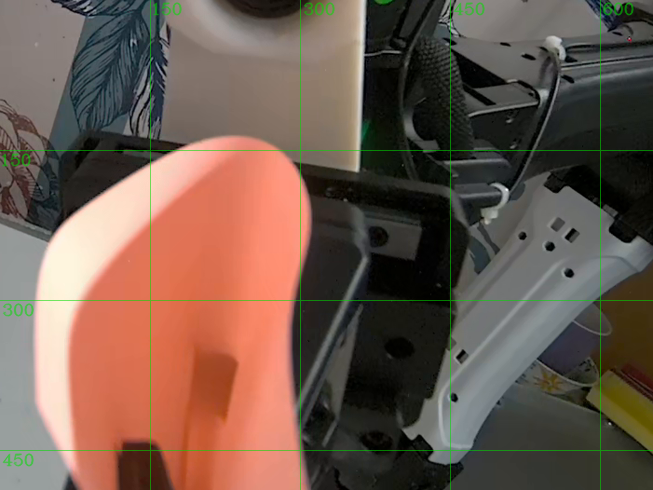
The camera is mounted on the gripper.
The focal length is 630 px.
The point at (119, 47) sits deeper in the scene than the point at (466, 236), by 49.1 cm.
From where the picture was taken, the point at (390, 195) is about 16.7 cm away.
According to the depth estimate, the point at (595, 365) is 105.8 cm from the camera.
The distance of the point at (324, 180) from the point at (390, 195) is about 1.6 cm.
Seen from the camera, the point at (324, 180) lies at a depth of 16.2 cm.
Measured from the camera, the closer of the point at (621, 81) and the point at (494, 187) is the point at (494, 187).
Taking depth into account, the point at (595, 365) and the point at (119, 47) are 77.4 cm apart.
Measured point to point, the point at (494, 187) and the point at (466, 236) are 12.2 cm apart.
